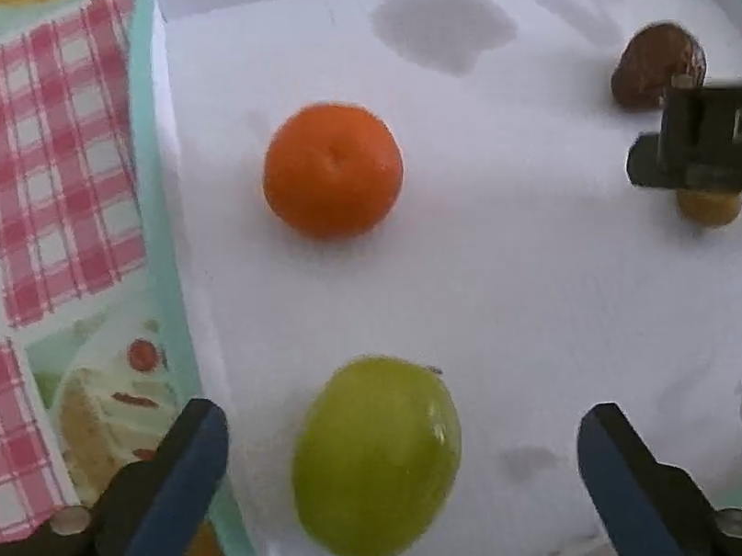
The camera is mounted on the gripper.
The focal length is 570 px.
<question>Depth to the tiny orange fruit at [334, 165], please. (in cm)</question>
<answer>about 14.6 cm</answer>
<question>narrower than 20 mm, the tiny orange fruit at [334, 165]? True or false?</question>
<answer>false</answer>
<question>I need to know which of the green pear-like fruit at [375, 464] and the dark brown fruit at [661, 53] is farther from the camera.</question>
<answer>the dark brown fruit</answer>
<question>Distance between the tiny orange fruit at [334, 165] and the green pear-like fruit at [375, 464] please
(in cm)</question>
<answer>about 7.5 cm</answer>
